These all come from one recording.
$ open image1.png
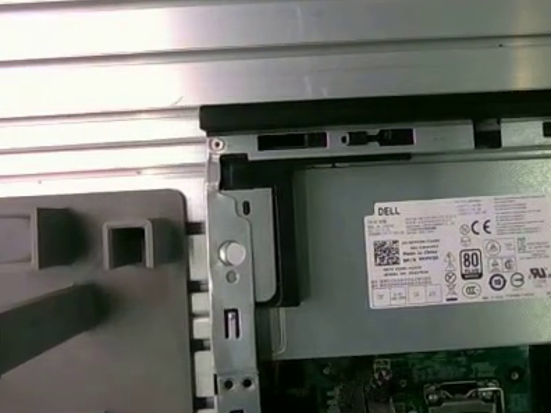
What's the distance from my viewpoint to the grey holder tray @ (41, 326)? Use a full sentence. Relative to the camera, the grey holder tray @ (41, 326) sits at a depth of 0.312 m.
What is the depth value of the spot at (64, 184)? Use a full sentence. From the viewpoint of this photo, the spot at (64, 184) is 0.393 m away.
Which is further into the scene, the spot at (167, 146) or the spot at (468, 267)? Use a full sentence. Of the two, the spot at (167, 146) and the spot at (468, 267), the farther is the spot at (167, 146).
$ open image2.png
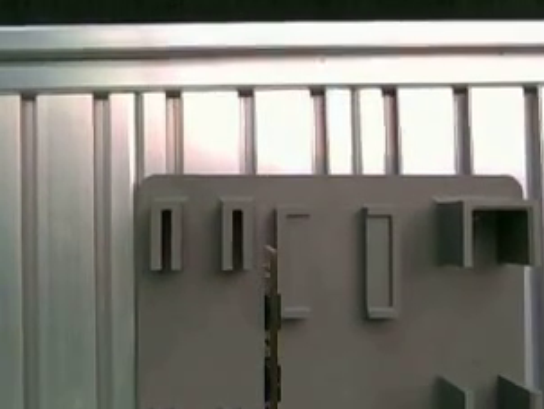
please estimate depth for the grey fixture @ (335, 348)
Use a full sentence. Relative to the camera, the grey fixture @ (335, 348) sits at a depth of 0.384 m.
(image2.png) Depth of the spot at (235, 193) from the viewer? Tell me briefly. The depth of the spot at (235, 193) is 0.380 m.
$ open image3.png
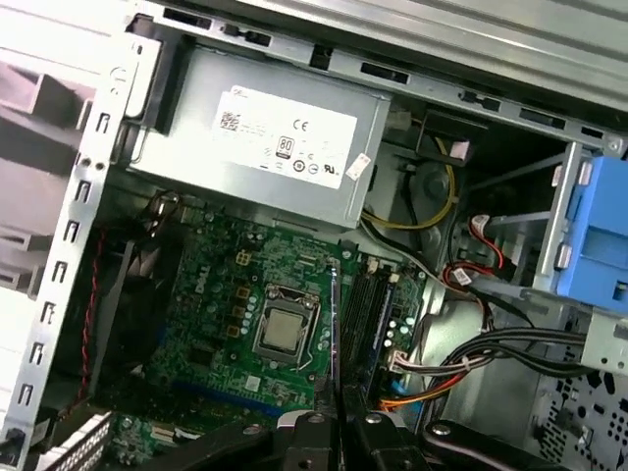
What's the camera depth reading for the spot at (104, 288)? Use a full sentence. The range from the camera to the spot at (104, 288) is 0.216 m.
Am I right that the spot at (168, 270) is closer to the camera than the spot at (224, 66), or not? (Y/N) N
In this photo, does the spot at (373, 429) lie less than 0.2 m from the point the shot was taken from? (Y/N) Y
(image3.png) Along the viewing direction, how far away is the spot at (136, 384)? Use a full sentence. The range from the camera to the spot at (136, 384) is 0.333 m.
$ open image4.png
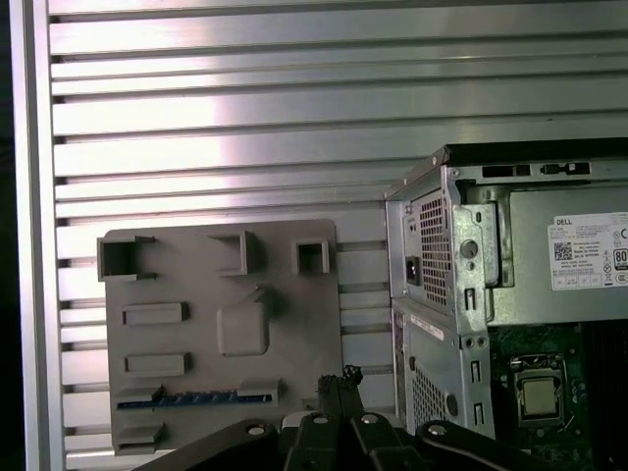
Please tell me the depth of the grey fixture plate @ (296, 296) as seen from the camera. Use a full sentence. The camera sees the grey fixture plate @ (296, 296) at a depth of 0.368 m.
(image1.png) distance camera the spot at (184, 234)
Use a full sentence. The camera is separated from the spot at (184, 234) by 0.382 m.
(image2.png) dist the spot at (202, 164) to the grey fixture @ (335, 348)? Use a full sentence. The distance of the spot at (202, 164) from the grey fixture @ (335, 348) is about 0.121 m.
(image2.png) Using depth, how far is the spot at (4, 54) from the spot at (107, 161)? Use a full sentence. The segment joining the spot at (4, 54) and the spot at (107, 161) has a length of 0.081 m.
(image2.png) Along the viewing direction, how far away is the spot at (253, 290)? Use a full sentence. Along the camera's viewing axis, the spot at (253, 290) is 0.380 m out.
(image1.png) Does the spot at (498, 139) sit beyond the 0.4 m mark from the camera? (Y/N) N
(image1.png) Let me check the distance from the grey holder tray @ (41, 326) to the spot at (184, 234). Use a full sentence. As the crow flies, the grey holder tray @ (41, 326) to the spot at (184, 234) is 0.106 m.
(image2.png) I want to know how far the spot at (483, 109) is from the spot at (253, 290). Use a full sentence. The actual distance between the spot at (483, 109) and the spot at (253, 290) is close to 0.162 m.
